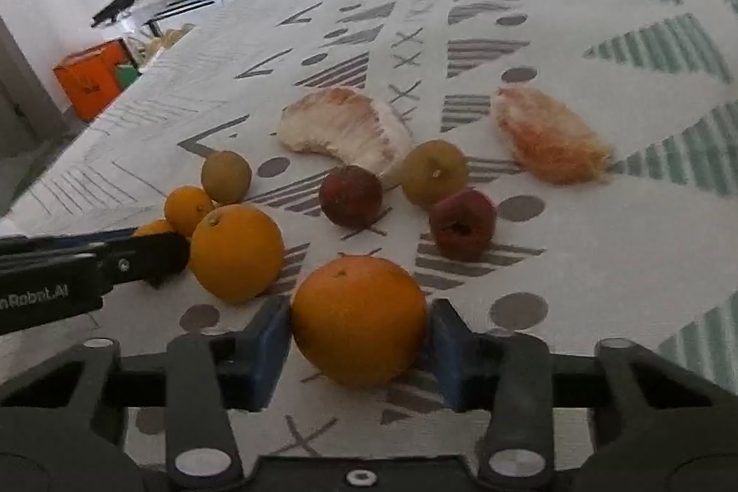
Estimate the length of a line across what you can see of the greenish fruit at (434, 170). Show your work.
Physical size ≈ 2.8 cm
Endpoints: (402, 190), (463, 153)
Size in pixels = sqrt((463 - 402)^2 + (190 - 153)^2) = 71 px
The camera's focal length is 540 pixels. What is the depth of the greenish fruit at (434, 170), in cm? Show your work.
Distance = focal length * physical size / size in pixels = 540 * 2.8 / 71 = 21.3 cm
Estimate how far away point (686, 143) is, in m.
0.191
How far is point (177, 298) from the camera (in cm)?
22.2
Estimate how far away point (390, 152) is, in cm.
23.3
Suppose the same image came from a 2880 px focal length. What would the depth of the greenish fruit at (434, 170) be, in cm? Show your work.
Distance = focal length * physical size / size in pixels = 2880 * 2.8 / 71 = 113.6 cm
